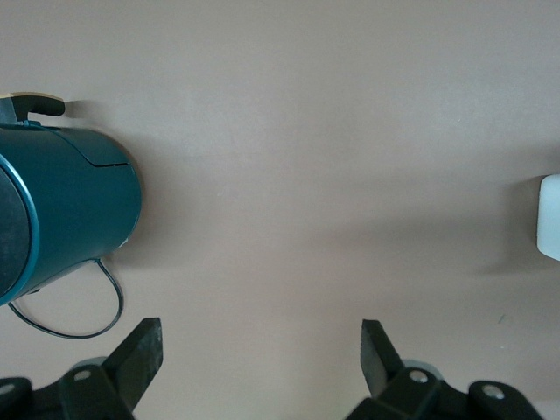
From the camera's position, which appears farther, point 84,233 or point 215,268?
point 215,268

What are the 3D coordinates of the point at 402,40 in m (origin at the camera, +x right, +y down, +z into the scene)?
(0.194, -0.282, 0.548)

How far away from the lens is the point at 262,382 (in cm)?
65.8

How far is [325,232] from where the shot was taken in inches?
23.83

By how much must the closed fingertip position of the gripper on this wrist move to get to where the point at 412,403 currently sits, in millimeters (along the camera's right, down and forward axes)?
(46, -10, -72)

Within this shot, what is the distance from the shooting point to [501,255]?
603 millimetres

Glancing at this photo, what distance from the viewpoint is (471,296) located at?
2.025 feet

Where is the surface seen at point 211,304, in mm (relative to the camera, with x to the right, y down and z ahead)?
(-134, 169, 634)

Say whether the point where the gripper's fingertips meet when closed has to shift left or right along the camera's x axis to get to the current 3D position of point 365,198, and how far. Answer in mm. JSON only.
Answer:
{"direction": "right", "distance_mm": 155}

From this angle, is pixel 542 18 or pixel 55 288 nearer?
pixel 542 18

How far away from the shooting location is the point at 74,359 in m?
0.66

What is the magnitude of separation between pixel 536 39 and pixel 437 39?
6.23 inches

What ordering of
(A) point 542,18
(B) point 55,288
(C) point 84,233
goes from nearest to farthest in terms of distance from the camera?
1. (C) point 84,233
2. (A) point 542,18
3. (B) point 55,288

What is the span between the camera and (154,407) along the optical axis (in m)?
0.68

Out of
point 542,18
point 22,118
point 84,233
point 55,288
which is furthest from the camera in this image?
point 55,288

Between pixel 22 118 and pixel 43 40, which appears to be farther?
pixel 43 40

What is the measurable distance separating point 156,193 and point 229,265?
0.18 metres

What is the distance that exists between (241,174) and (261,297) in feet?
0.75

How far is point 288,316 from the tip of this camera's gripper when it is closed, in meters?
0.49

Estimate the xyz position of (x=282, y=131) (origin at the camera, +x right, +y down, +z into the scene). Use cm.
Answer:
(-0.1, -14.0, 57.8)

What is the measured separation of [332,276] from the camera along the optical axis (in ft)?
2.03

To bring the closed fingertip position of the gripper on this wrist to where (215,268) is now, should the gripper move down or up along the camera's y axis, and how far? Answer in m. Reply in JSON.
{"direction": "down", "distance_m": 0.037}

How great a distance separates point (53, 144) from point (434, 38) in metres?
0.59

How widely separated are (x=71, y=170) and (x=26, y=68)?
289mm

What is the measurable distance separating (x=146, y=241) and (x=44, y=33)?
0.39 meters

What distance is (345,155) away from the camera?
0.58 m

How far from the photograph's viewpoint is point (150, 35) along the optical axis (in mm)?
557
